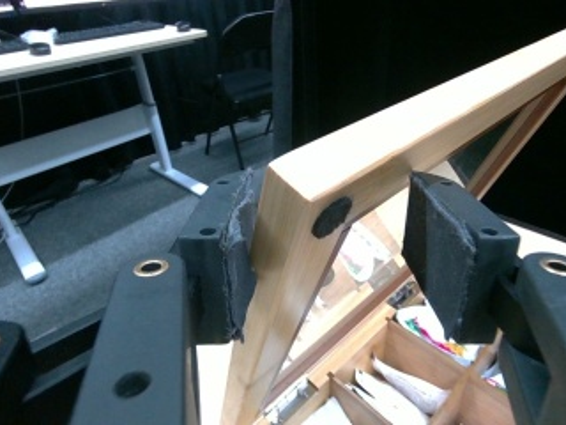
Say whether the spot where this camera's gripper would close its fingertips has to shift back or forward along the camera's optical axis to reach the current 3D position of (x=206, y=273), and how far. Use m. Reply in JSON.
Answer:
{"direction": "back", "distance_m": 0.029}

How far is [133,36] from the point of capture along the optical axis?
1584 millimetres

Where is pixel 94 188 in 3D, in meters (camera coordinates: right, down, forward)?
(-0.997, -0.126, 2.089)

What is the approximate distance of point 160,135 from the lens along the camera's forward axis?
2.02 meters

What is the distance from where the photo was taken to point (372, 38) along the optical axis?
1065 mm

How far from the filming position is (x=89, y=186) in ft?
6.90

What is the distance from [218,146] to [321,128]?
109.5 cm

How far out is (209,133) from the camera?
234.9 centimetres

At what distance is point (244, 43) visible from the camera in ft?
5.90

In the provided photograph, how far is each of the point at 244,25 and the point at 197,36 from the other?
0.27 m

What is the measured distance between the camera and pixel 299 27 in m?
1.30

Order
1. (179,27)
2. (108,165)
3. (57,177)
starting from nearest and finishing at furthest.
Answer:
(179,27)
(57,177)
(108,165)

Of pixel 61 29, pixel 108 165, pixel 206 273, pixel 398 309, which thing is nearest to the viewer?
pixel 206 273

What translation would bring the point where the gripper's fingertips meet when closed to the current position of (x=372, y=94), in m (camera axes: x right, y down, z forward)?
(0.257, -0.361, 1.048)

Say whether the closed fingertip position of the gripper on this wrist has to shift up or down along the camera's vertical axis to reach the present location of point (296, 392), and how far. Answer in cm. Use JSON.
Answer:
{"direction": "down", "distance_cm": 12.2}

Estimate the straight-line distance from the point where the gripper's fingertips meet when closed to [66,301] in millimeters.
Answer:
1540

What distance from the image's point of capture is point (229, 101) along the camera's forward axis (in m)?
1.91

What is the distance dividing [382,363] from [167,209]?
1.70 metres

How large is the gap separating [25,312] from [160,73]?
4.520 ft

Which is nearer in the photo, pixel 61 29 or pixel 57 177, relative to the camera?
pixel 61 29

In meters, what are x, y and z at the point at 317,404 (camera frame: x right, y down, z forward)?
(0.024, 0.134, 0.266)

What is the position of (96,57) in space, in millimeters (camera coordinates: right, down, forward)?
(-637, -530, 1343)

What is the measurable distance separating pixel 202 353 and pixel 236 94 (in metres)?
1.69

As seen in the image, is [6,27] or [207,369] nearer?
[207,369]

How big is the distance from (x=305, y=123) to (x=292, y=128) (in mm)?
62

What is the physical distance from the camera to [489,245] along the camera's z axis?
0.07 meters
